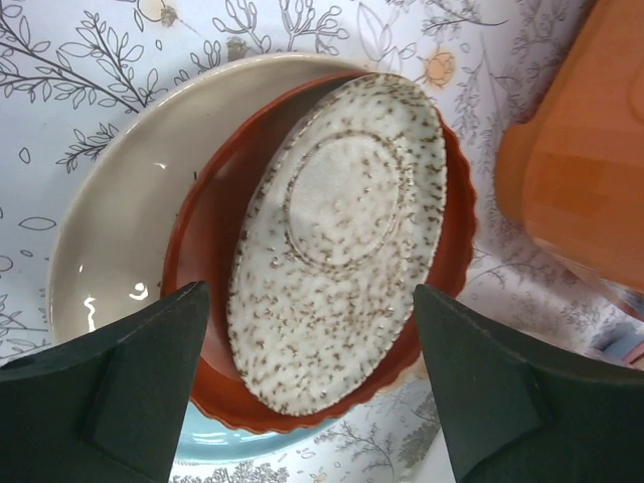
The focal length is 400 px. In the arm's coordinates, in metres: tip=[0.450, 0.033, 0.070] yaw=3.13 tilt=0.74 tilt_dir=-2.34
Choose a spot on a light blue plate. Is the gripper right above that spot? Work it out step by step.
Light blue plate: pixel (206, 442)
Where the gripper would land: (272, 263)
Error right in the image ~ -0.036 m
Error up in the image ~ -0.097 m
Image right, in the arm's axes = (cos(yaw), sin(yaw)) = (cos(3.13), sin(3.13)) = (-1.000, 0.012)
Image up, in the arm's axes = (-sin(yaw), cos(yaw)) = (-0.012, -1.000)
Move = error right * image right + error up * image up = -0.036 * (-1.000, 0.012) + (-0.097) * (-0.012, -1.000) = (0.037, 0.097) m
Target = tip + move = (0.450, 0.033) + (0.037, 0.097) = (0.487, 0.130) m
Length of the move = sqrt(0.037**2 + 0.097**2) = 0.104 m
Lined up (within 0.02 m)? 0.104 >= 0.02, so no
